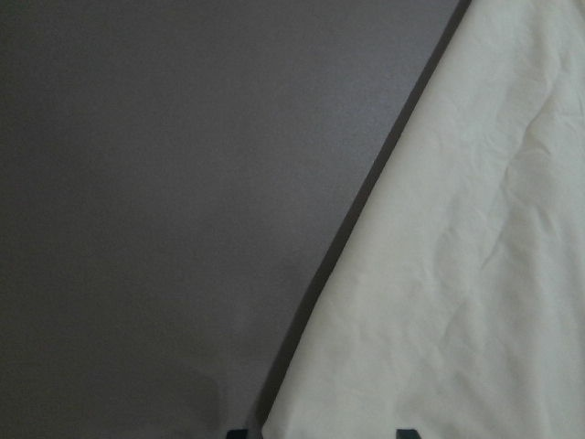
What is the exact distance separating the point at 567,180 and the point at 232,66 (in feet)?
0.708

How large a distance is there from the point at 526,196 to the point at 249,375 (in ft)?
0.609

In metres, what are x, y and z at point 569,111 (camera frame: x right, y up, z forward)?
(0.171, 0.068, 0.261)

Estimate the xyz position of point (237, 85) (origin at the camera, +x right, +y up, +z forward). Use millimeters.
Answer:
(-23, 55, 173)

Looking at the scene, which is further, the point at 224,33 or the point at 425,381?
the point at 425,381

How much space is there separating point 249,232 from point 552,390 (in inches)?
7.33

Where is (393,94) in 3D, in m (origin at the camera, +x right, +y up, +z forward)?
(0.049, 0.062, 0.209)

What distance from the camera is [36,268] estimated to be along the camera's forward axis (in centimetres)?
13.9

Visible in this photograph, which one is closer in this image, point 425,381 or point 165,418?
point 165,418

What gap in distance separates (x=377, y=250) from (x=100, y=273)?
0.116 m

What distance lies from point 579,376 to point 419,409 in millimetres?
115

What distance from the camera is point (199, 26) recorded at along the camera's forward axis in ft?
0.549

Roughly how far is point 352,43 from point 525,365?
0.183 meters

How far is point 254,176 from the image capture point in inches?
6.87

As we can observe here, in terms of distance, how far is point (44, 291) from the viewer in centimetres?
14.0

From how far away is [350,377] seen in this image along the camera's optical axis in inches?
7.18

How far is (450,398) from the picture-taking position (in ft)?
0.654

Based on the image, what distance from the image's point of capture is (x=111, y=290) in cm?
14.9

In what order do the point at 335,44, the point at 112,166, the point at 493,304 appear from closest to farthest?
the point at 112,166 < the point at 335,44 < the point at 493,304

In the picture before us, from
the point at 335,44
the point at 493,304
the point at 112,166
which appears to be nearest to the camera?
the point at 112,166

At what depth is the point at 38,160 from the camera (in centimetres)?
14.1

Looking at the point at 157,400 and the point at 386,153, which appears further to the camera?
the point at 386,153

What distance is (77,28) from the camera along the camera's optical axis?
0.148 meters
